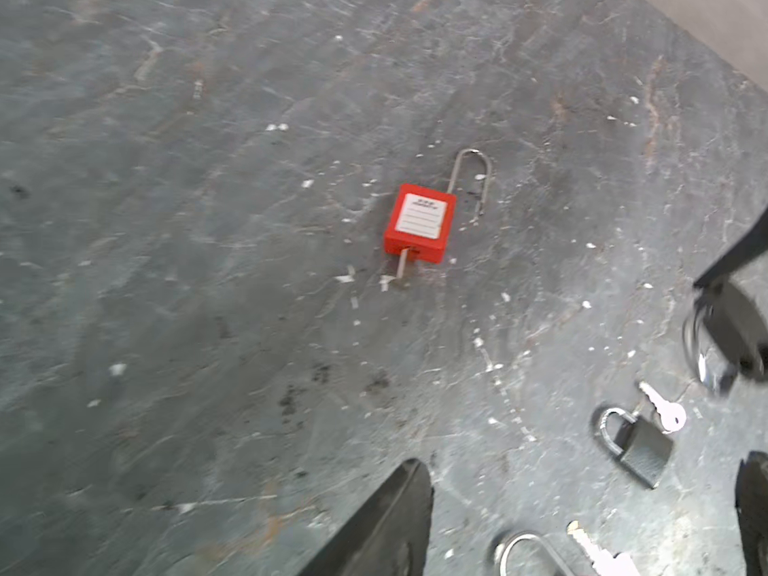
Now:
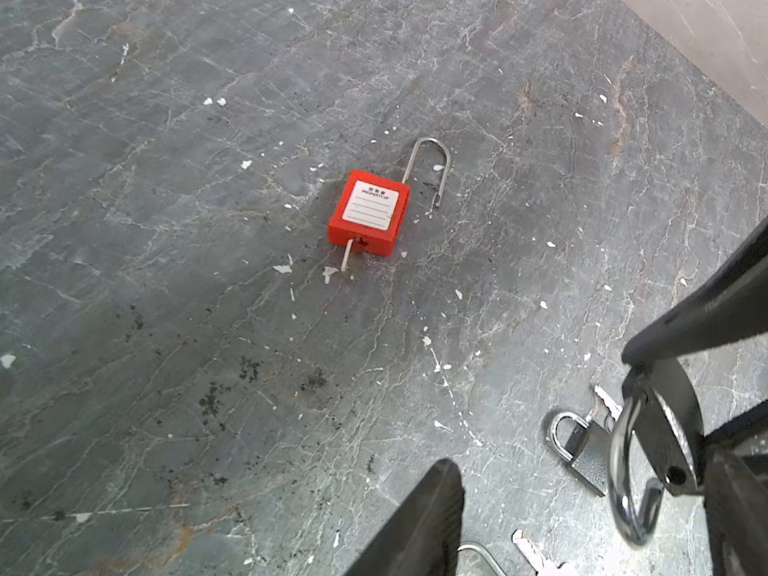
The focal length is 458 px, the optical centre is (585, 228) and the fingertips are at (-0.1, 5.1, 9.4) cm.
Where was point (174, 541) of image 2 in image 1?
[265, 529]
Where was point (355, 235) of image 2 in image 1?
[408, 244]
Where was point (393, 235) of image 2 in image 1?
[443, 243]
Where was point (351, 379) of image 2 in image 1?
[411, 379]
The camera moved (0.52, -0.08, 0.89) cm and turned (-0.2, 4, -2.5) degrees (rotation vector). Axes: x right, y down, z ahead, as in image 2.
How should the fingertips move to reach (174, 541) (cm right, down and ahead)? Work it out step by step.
In image 1: (265, 529)
Lens distortion: small
Without the rotation = (265, 529) rotated by (0.2, -4, 2.5) degrees = (202, 527)
Shift in x = 202 - 174 = 28 px
Pixels from centre = 202 - 585 = -383 px
Depth = (focal length * move right - pixels from centre * move ahead) / shift = (458 * 0.52 - (-383) * 0.89) / 28 = (238.16 - (-340.87)) / 28 = 579.03 / 28 = 20.7 cm
Right of the camera: about -18.6 cm
Down from the camera: about 13.3 cm
Offset = (right, down, depth) - fingertips = (-18.6, 13.3, 20.7) - (-0.1, 5.1, 9.4) = (-18.5, 8.2, 11.3) cm
Is that point where the fingertips would close? no
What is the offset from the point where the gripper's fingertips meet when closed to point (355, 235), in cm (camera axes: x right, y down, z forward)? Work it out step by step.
In image 1: (408, 244)
Lens distortion: small
Without the rotation = (408, 244) rotated by (0.2, -4, 2.5) degrees = (370, 234)
Shift in x = 370 - 355 = 15 px
Pixels from centre = 370 - 585 = -215 px
Depth = (focal length * move right - pixels from centre * move ahead) / shift = (458 * 0.52 - (-215) * 0.89) / 15 = (238.16 - (-191.35)) / 15 = 429.51 / 15 = 28.6 cm
Right of the camera = (x - centre x) * depth / focal length = (355 - 585) * 28.6 / 458 = -14.4 cm
Down from the camera = (y - centre y) * depth / focal length = (235 - 228) * 28.6 / 458 = 0.4 cm
Offset = (right, down, depth) - fingertips = (-14.4, 0.4, 28.6) - (-0.1, 5.1, 9.4) = (-14.3, -4.7, 19.2) cm
Is that point where the fingertips would close? no
